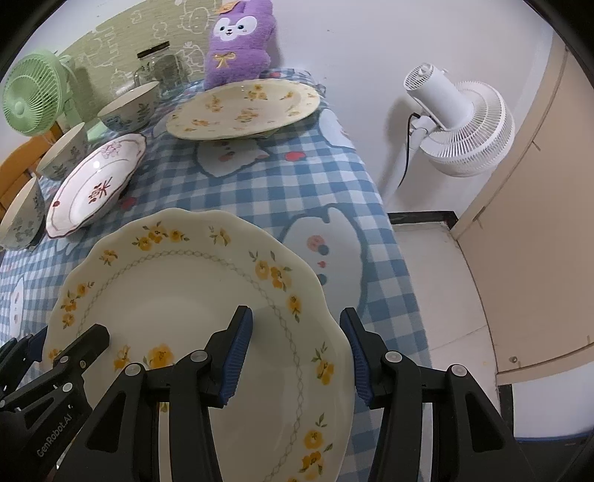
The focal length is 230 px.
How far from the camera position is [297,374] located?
101 millimetres

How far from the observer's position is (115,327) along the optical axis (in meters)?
0.118

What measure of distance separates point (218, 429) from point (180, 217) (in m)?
0.130

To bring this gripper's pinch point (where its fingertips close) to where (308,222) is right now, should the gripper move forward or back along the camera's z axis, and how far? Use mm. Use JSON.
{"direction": "forward", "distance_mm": 53}

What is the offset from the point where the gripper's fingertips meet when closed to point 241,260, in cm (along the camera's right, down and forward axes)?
(-3.2, -3.3, 0.1)

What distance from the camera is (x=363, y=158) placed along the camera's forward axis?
2.272ft

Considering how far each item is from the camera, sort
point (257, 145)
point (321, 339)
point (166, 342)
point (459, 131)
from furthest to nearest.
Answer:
1. point (459, 131)
2. point (257, 145)
3. point (166, 342)
4. point (321, 339)

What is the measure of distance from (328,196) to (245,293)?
4.57 inches

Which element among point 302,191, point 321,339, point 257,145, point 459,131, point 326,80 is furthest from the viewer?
point 326,80

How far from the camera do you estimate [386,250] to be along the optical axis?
17.0cm

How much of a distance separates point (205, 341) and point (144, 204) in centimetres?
16.5

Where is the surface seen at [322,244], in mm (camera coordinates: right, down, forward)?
(20, -8, 172)

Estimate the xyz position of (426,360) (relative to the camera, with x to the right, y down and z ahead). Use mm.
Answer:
(91, 74, 128)

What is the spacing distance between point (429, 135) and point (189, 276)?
1.880 ft

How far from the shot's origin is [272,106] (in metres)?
0.275

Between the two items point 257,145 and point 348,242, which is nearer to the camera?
point 348,242

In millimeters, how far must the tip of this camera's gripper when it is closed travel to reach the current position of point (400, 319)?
74

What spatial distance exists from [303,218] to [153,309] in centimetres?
13.3

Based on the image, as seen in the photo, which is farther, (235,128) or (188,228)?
(235,128)

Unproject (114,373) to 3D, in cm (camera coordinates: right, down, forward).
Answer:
(-12.5, 8.2, 10.5)

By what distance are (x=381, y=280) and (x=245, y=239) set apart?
0.099m

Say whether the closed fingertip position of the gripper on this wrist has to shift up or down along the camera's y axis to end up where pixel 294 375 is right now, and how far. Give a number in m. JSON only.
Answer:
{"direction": "down", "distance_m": 0.023}

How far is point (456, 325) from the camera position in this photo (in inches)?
32.37

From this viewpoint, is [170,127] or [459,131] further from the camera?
[459,131]

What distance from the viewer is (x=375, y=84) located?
45.1 centimetres

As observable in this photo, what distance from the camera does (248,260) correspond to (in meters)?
0.128

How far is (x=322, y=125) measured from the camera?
25.5 cm
